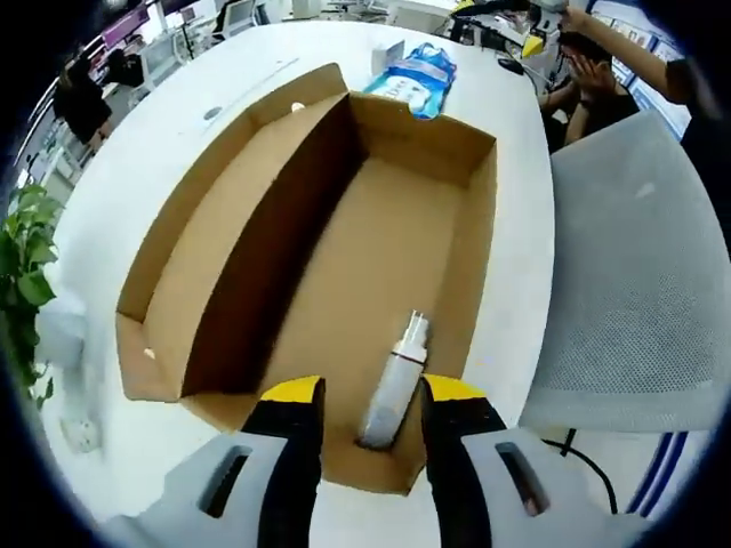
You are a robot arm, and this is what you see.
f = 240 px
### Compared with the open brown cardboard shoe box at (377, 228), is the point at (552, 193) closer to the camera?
nope

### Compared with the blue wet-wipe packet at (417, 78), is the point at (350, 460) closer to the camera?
yep

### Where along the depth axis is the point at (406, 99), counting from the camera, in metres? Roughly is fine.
0.27 m

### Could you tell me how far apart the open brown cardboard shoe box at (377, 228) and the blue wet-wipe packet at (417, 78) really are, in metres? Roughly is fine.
0.29 m

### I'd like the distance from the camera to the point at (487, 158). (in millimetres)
199 mm

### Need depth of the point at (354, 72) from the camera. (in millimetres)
347 mm

